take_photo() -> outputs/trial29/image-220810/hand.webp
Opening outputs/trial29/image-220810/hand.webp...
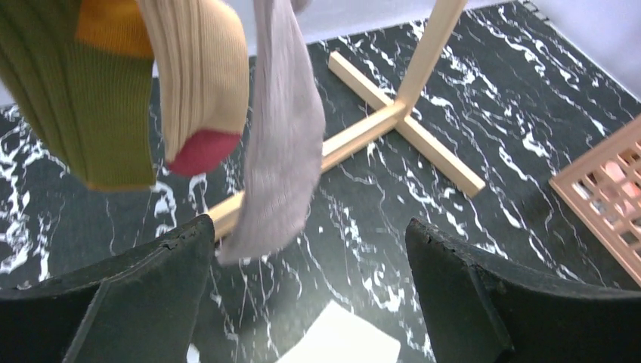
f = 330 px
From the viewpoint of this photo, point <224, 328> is 0.294 m away.
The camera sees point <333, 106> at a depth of 0.445 m.
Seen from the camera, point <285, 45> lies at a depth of 0.114 m.
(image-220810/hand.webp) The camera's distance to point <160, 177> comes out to 0.365 m.
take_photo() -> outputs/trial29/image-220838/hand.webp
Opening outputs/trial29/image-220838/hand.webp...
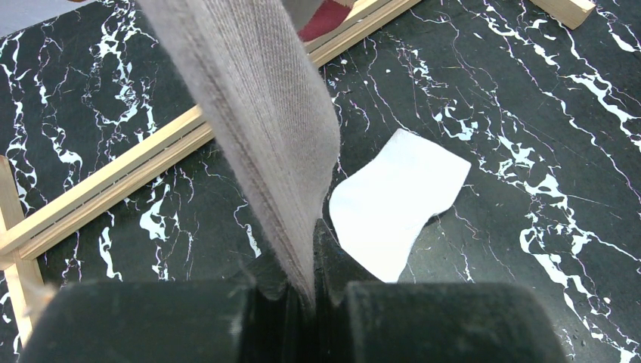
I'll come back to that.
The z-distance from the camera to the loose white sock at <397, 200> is 0.285 m.
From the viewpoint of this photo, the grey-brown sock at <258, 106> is 0.073 m away.
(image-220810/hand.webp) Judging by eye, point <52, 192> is 0.343 m from the camera.
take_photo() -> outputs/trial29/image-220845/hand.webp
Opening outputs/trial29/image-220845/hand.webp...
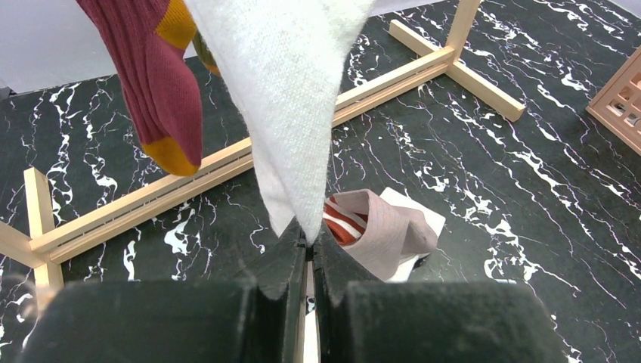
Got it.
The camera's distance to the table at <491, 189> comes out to 0.395 m.
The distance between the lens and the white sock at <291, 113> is 0.104 m.
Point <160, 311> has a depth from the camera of 0.031 m.
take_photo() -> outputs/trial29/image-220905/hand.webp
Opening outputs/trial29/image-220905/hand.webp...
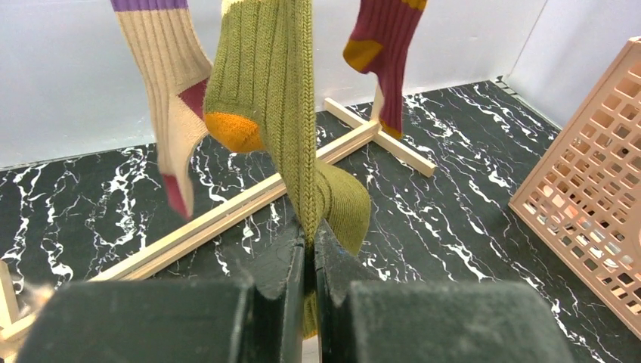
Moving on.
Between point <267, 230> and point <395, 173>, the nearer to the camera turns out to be point <267, 230>.
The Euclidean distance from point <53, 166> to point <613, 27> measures 1.059 m.
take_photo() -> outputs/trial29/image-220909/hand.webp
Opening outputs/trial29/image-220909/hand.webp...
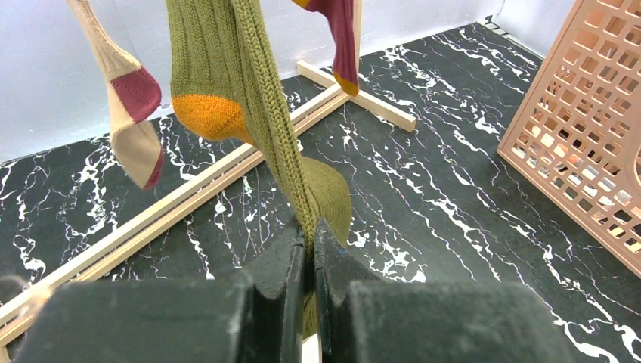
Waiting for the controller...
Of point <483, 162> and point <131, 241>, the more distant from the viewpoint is point <483, 162>.
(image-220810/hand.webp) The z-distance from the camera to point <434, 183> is 0.396 m.
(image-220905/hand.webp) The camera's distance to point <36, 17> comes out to 0.445 m.
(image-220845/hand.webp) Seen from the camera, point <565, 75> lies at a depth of 0.508 m.
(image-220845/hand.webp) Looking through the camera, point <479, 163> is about 0.416 m away.
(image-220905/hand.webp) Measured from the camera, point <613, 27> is 0.622 m away.
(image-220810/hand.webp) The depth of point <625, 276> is 0.357 m.
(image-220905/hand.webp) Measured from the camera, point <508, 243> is 0.486 m away.
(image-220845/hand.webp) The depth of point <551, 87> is 0.491 m.
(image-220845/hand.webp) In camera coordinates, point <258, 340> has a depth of 0.043 m.
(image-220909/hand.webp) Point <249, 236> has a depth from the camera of 0.430 m.
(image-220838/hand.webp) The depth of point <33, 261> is 0.322 m.
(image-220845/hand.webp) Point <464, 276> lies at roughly 0.337 m from the camera.
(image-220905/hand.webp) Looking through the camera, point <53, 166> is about 0.551 m away.
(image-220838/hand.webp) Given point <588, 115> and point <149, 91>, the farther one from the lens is point <149, 91>.
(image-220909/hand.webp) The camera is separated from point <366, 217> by 0.440 m.
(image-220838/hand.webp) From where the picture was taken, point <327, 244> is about 0.107 m away.
